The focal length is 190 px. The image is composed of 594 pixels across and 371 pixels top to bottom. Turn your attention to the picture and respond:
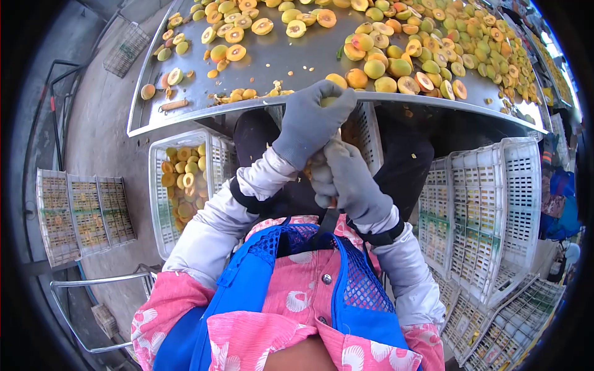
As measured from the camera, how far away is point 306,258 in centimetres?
26.1

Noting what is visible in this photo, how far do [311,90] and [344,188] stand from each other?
5.16 inches

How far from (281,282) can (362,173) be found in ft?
0.596

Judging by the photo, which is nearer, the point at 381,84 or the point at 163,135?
the point at 381,84

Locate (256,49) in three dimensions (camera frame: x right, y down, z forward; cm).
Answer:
(-13.4, -39.3, 47.6)

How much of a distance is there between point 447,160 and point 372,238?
0.540 meters

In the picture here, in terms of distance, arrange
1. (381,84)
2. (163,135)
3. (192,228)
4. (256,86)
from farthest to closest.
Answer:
(163,135), (256,86), (381,84), (192,228)

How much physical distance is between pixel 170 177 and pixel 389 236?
87.0 cm

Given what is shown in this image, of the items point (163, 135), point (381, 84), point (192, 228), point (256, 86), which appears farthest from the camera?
point (163, 135)

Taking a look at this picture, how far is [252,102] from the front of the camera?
419 mm

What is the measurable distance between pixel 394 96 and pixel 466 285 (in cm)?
68.0

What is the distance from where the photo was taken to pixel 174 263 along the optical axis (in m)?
0.189

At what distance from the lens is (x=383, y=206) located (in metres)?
0.235

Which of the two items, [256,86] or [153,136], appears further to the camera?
[153,136]

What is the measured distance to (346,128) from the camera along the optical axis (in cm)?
76.5

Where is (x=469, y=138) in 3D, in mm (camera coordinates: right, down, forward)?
(1248, -289, 962)

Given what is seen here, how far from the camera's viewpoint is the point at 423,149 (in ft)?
1.353

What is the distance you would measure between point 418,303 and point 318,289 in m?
0.159

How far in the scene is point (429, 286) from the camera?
209mm

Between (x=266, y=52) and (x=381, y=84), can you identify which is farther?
(x=266, y=52)

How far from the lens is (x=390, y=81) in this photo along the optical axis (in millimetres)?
409

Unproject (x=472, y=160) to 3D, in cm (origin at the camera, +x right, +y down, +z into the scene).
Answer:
(54.0, -5.4, 40.9)

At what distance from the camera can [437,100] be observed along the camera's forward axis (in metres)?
0.387
